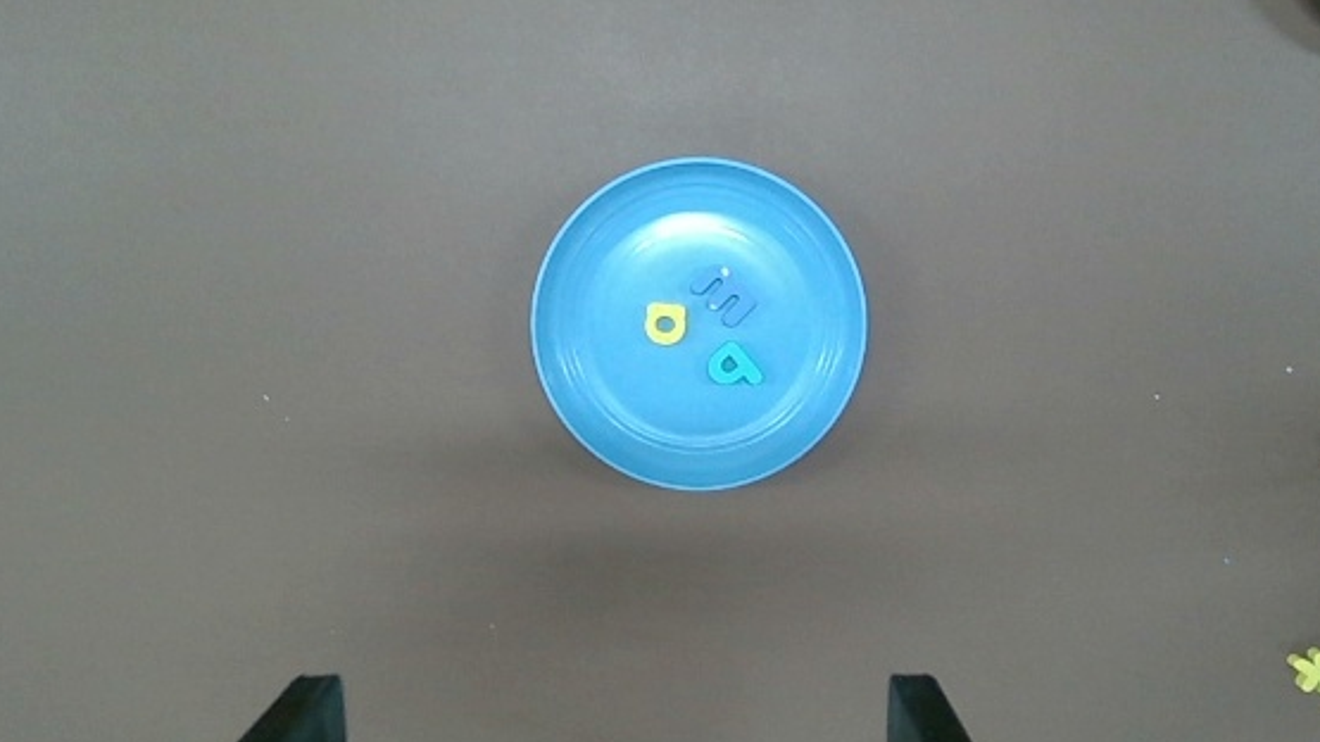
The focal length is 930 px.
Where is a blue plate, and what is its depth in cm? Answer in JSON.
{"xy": [700, 300], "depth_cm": 55.6}
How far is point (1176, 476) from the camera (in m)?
0.578
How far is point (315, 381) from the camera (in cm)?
57.0
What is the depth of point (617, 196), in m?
0.539
